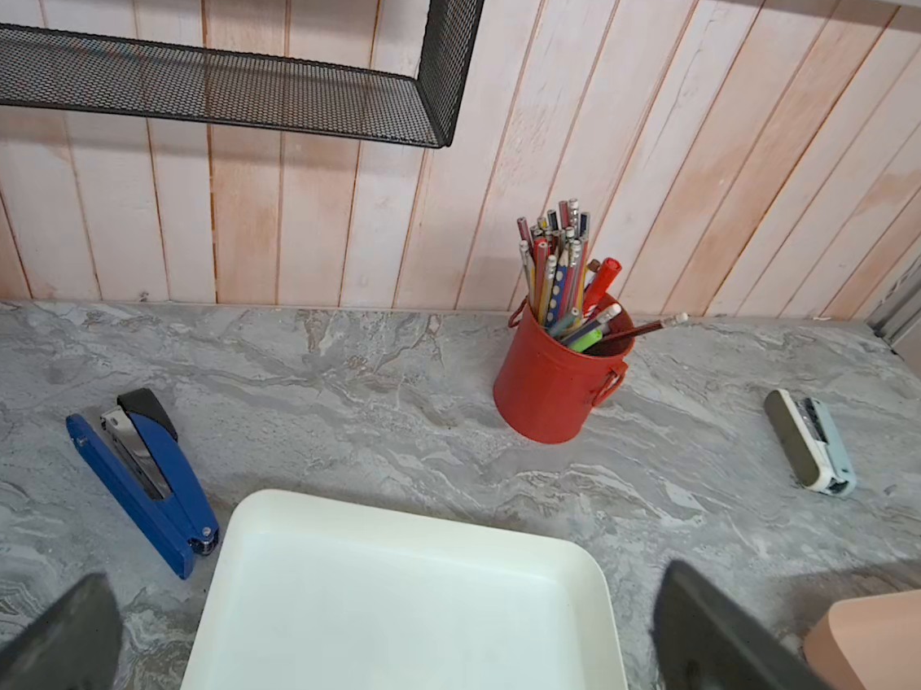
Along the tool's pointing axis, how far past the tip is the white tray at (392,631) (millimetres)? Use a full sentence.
Depth-wise, along the approach, the white tray at (392,631) lies in front of the fingers by 168 millimetres.
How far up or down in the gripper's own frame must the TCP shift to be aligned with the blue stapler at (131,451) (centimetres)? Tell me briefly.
You'd move 21.0 centimetres down.
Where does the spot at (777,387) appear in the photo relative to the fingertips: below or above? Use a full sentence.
In the photo, the spot at (777,387) is above the fingertips.
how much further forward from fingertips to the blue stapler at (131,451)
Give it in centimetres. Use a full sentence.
The approach depth from the fingertips to the blue stapler at (131,451) is about 25.4 centimetres.
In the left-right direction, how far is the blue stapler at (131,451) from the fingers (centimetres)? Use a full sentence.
The sideways correction needed to align the end effector with the blue stapler at (131,451) is 19.4 centimetres left.
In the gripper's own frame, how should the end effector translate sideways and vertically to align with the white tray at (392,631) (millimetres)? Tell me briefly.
Go 4 millimetres right and 280 millimetres down.
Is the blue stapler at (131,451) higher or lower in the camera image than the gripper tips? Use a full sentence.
In the camera image, the blue stapler at (131,451) appears higher than the gripper tips.
